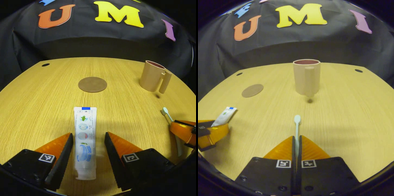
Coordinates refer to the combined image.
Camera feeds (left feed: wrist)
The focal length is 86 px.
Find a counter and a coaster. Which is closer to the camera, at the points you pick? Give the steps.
Counter: pixel (31, 108), depth ~ 18.7 cm
Coaster: pixel (92, 85), depth ~ 26.8 cm
Comparison: 18.7 < 26.8
Answer: counter
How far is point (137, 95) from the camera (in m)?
0.229
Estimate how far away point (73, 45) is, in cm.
47.4
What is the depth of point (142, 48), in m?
0.442
